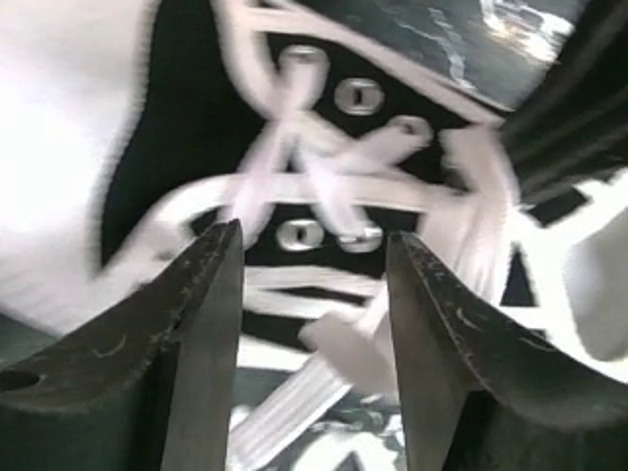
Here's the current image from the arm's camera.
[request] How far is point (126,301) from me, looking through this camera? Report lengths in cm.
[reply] The camera is 10.4 cm from point (126,301).
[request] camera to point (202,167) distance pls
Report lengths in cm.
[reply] 17.1 cm or so.
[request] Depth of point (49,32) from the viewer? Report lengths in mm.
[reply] I'd say 152 mm.
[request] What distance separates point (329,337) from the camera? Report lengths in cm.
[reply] About 17.8 cm.
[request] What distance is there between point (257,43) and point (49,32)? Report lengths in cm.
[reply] Close to 4.4 cm.
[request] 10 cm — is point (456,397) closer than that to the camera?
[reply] Yes.
